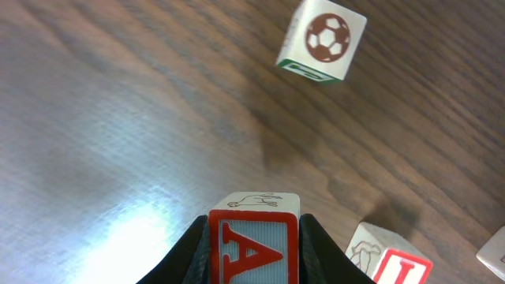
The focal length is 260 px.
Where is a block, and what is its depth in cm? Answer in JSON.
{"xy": [255, 217], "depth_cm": 7.8}
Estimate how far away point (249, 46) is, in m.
0.143
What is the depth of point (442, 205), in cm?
16.8
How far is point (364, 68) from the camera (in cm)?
15.0
